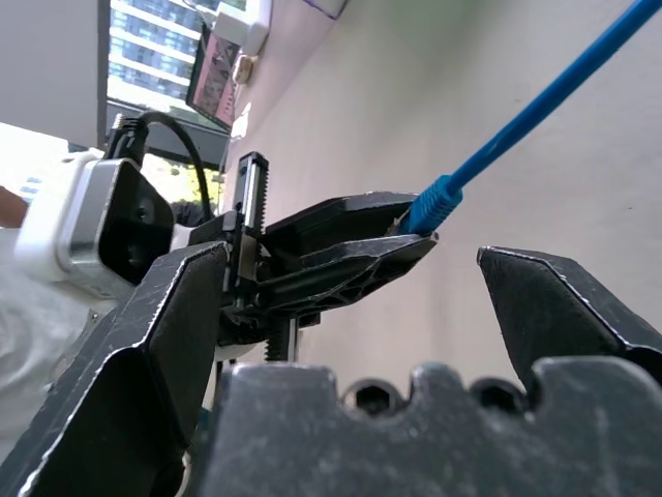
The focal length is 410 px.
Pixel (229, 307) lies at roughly 148 mm from the camera.
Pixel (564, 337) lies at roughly 71 mm from the camera.
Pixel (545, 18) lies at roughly 176 mm from the camera.
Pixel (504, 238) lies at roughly 170 mm from the camera.
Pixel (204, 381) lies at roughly 79 mm from the camera.
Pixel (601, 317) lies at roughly 64 mm from the camera.
